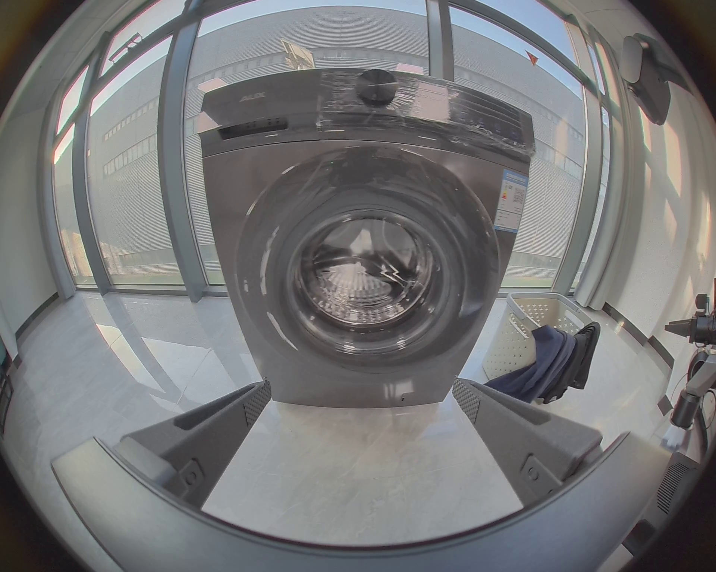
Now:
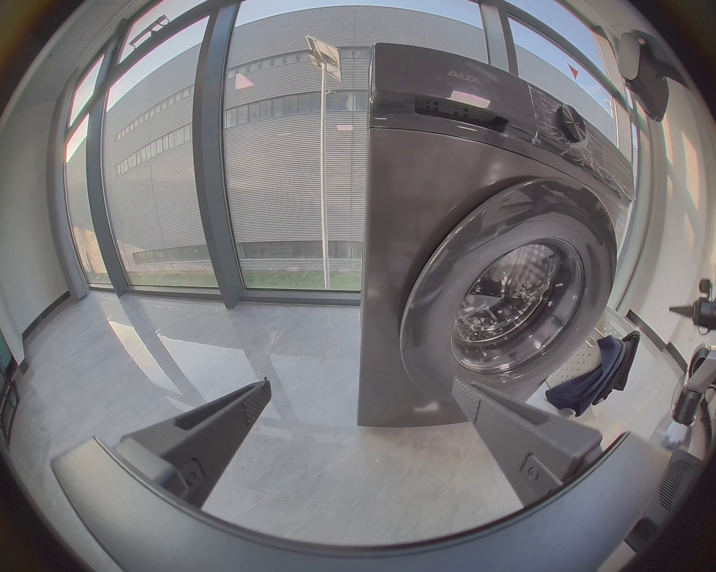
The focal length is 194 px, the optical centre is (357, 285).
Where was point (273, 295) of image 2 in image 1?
hidden
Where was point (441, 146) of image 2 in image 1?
[243, 158]
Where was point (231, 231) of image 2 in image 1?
[193, 234]
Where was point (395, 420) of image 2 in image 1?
[302, 397]
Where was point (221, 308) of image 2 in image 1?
[187, 302]
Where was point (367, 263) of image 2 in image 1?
[219, 249]
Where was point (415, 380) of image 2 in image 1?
[278, 350]
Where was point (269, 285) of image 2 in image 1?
hidden
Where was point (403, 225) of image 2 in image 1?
[231, 220]
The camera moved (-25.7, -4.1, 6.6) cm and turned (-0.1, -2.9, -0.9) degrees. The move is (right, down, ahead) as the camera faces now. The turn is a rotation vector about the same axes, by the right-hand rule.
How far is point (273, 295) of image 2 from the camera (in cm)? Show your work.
In image 1: hidden, so can't triangulate
Depth: about 112.5 cm
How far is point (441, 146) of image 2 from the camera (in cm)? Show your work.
In image 1: (243, 158)
Lens distortion: too large to triangulate
Depth: about 18.3 cm
